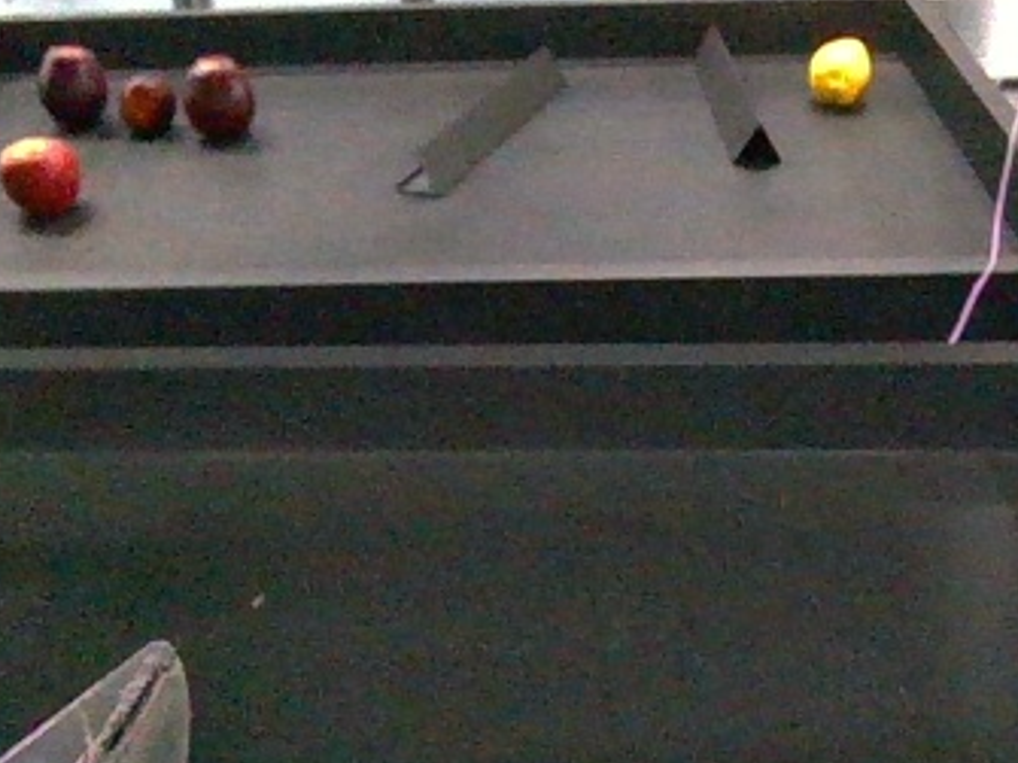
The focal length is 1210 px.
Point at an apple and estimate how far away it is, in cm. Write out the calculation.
Position in the image: (41, 168)
Endpoints: (39, 138), (39, 217)
Span in the image = 217 - 138 = 79 px
Actual span ≈ 7.6 cm
Distance = focal length * actual span / span in the image = 1210 * 7.6 / 79 = 116.4 cm
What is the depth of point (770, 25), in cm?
152.7
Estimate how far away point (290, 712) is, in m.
0.638
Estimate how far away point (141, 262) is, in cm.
107.6
